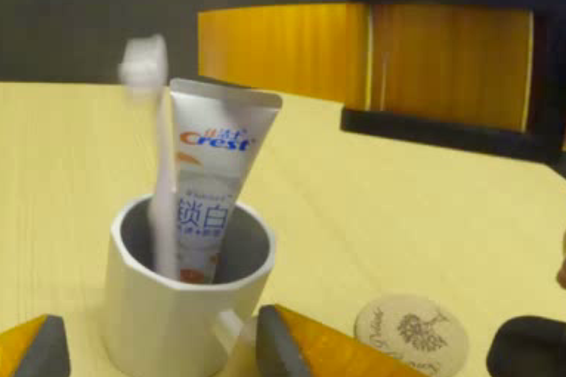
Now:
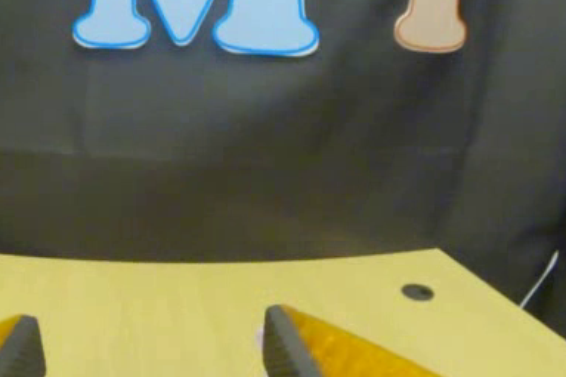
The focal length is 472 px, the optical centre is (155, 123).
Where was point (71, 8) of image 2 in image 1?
out of view
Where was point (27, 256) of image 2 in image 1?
[22, 74]
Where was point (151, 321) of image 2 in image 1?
hidden
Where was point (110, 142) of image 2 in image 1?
out of view
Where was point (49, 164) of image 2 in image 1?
out of view
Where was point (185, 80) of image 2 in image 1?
out of view
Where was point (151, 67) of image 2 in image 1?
out of view
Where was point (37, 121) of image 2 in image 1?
out of view
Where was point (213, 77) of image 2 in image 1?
out of view
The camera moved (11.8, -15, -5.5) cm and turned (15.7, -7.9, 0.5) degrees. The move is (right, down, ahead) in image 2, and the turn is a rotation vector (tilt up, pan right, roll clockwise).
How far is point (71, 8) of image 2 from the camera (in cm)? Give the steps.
Same point in image 1: out of view, so can't triangulate
Depth by eye ~ 68.8 cm
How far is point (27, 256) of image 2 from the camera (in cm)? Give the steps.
Same point in image 1: (22, 74)
Lens distortion: too large to triangulate
Depth by eye ~ 77.3 cm
